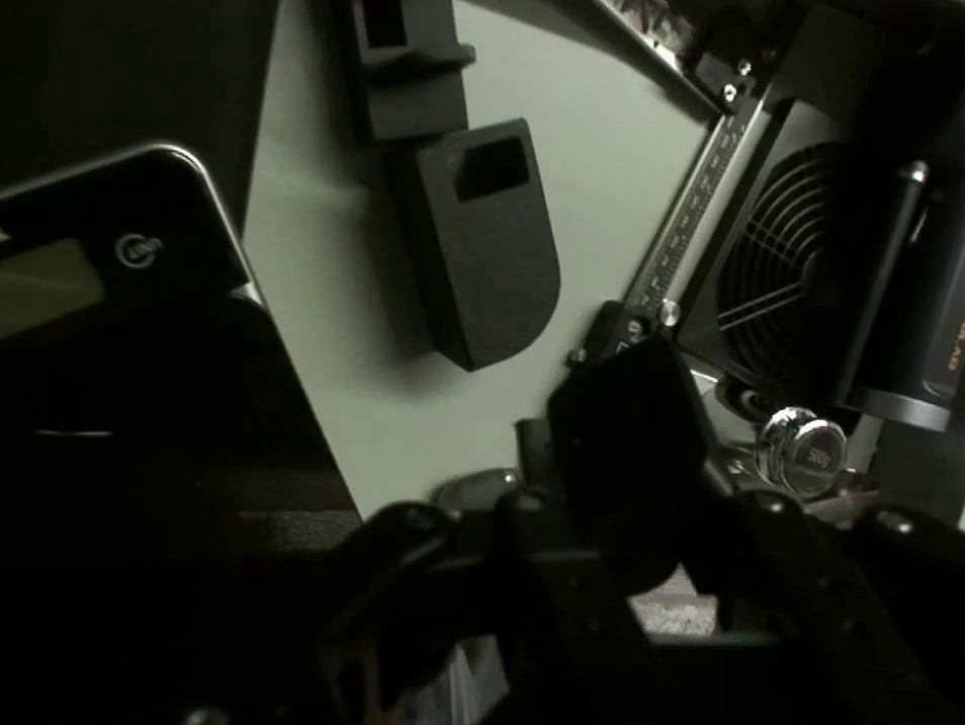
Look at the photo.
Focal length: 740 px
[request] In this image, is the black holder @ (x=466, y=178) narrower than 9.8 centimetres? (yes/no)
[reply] Yes
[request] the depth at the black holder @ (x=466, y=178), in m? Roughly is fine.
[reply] 0.26 metres
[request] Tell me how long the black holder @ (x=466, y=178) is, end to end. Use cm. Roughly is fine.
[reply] 8 centimetres
